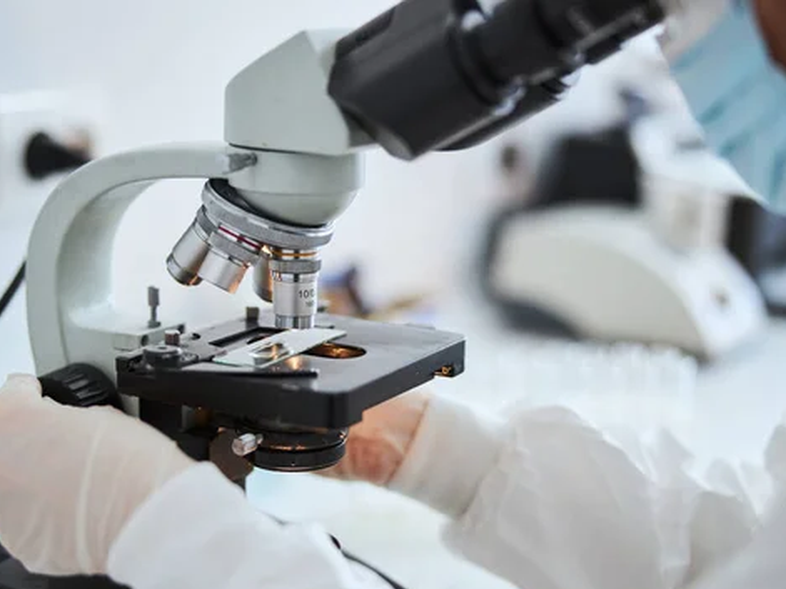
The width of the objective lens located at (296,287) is 0.9 in.
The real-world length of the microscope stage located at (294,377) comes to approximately 6.7 in.
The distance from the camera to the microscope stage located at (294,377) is 32.1 in.
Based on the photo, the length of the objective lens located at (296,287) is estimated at 1.5 in.
